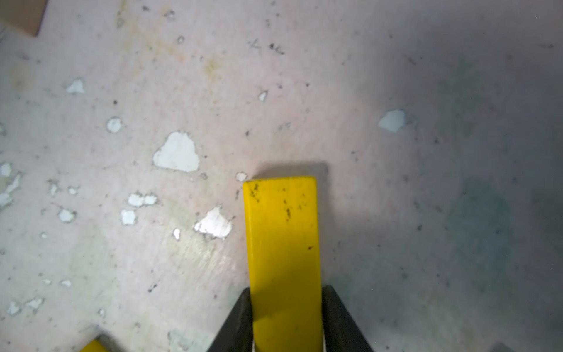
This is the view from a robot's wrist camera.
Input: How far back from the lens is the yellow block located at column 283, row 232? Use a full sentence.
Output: The yellow block located at column 283, row 232 appears at a camera distance of 7.9cm.
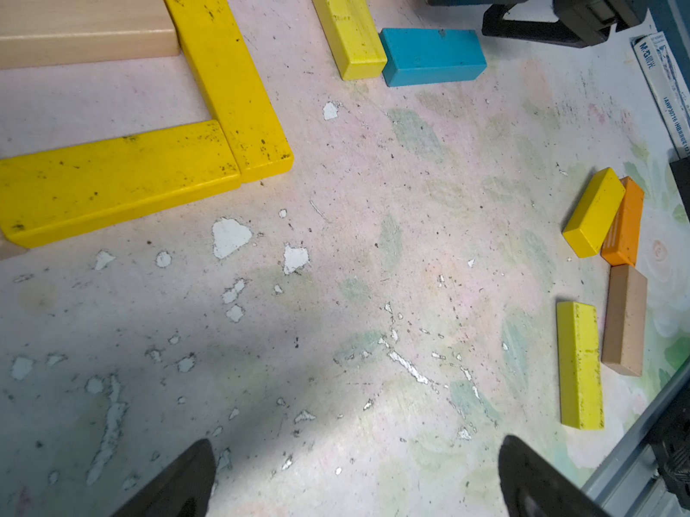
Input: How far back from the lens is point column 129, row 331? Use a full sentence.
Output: Point column 129, row 331 appears at a camera distance of 13.0cm.
